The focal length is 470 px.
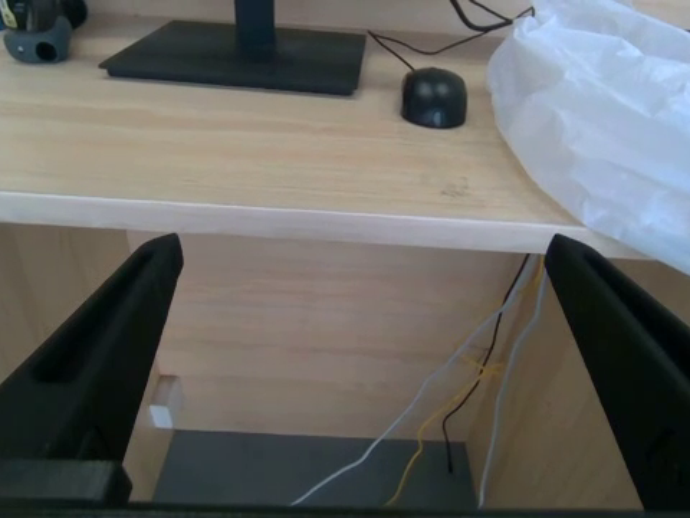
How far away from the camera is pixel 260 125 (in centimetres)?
34.8

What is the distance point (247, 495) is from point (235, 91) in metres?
0.90

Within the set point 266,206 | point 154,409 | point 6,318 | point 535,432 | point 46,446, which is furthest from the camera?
point 154,409

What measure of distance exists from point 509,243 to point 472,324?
66.8 cm

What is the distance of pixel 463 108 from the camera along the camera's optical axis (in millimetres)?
372

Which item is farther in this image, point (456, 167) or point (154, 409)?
point (154, 409)

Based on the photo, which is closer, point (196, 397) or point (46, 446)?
point (46, 446)

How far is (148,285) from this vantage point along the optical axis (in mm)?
106

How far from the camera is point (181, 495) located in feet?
3.25

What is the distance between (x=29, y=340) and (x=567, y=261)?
25.37 inches

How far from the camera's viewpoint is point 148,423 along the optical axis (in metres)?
0.94

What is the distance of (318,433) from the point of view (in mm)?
1111

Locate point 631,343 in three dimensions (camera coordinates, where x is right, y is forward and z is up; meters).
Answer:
(0.058, 0.094, -0.017)

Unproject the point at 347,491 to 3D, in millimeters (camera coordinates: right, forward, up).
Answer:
(4, 1018, -518)

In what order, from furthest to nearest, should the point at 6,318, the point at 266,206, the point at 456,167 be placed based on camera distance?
the point at 6,318 → the point at 456,167 → the point at 266,206

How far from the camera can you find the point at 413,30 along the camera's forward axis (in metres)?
0.61

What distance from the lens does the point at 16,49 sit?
16.67 inches

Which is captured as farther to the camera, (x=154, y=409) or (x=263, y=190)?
(x=154, y=409)

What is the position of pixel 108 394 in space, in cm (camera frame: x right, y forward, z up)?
(-4.4, 8.3, -2.5)

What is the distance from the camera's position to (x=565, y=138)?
25.4cm

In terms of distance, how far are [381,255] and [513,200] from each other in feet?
1.77

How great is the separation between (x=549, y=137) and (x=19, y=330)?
24.16 inches

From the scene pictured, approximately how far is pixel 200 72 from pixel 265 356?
0.66 m
